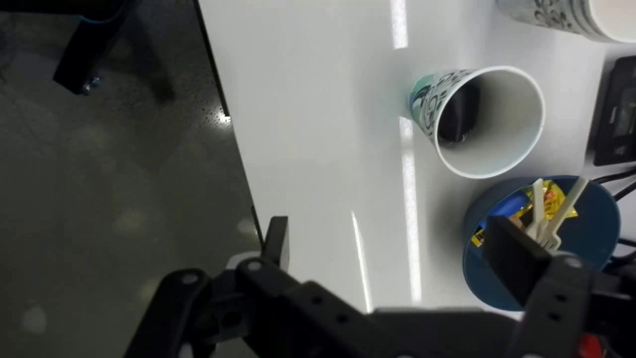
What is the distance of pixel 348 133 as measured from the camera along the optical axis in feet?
1.284

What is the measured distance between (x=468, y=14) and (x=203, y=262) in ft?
4.410

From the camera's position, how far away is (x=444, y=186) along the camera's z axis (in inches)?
17.01

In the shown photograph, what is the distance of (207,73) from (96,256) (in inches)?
32.29

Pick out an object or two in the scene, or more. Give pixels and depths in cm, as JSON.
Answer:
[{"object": "cup", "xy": [432, 101], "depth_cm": 30.0}]

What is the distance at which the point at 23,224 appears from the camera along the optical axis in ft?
4.220

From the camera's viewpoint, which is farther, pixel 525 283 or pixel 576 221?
pixel 576 221

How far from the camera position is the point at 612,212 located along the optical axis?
0.390 metres

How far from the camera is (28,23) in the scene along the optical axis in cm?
103.9

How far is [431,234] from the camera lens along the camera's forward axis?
18.09 inches

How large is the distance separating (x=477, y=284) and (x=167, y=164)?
1.103 m

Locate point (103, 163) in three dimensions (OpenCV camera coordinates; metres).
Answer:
(-0.729, -0.060, 1.228)

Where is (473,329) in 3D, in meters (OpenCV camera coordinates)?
(0.037, 0.036, 0.089)

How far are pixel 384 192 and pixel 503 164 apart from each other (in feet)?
0.469

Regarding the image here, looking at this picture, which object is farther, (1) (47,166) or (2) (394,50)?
(1) (47,166)

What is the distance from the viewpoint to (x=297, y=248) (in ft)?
1.470

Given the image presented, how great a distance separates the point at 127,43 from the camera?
1090 millimetres

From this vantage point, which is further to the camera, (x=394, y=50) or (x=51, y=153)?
(x=51, y=153)
